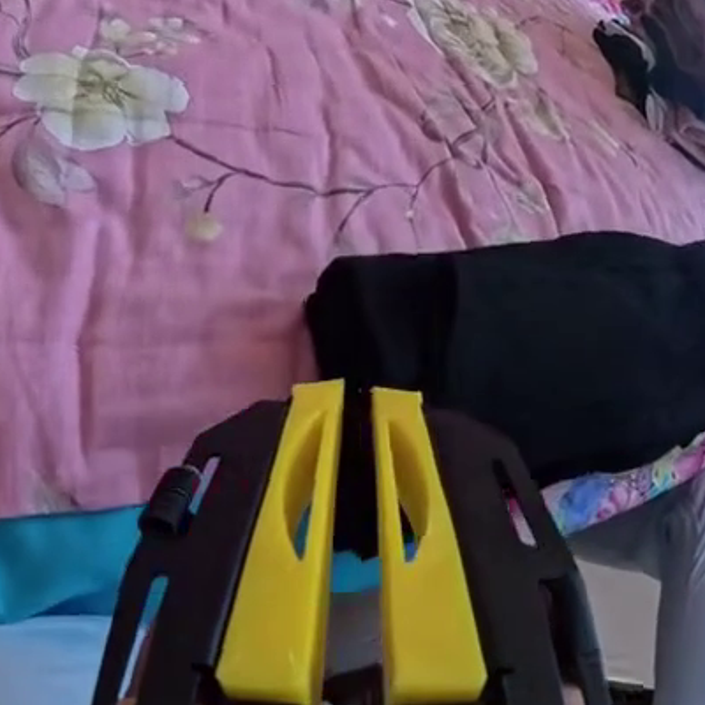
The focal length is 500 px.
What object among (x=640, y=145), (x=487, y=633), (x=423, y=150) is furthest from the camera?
(x=640, y=145)

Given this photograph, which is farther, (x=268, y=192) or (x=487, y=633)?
(x=268, y=192)

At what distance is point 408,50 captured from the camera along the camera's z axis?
41.1 centimetres

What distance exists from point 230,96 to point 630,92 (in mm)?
642

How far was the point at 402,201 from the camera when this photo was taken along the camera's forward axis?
31.5 centimetres

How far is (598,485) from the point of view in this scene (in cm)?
38.2

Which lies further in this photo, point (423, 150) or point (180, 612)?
point (423, 150)

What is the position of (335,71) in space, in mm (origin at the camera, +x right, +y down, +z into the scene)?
(-14, -213, 346)

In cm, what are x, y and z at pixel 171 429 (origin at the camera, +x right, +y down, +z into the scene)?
(-8.0, 3.3, 21.0)

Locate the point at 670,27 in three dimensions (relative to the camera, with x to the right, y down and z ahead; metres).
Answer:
(0.479, -0.509, 0.576)

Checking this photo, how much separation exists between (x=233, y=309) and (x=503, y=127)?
31.2cm

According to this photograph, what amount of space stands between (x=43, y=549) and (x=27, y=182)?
0.17 meters

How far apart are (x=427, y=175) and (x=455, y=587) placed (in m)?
0.31

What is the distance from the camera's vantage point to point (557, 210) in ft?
1.28

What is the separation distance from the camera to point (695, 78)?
1.806ft

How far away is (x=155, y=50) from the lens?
0.891 ft

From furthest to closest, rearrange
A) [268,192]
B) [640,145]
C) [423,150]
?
[640,145] → [423,150] → [268,192]

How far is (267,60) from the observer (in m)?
0.31

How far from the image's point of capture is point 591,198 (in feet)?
1.38

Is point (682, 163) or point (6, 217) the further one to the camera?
point (682, 163)

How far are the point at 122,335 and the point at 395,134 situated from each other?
0.779ft

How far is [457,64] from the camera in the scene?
434 mm

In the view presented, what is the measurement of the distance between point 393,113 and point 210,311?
22.1cm
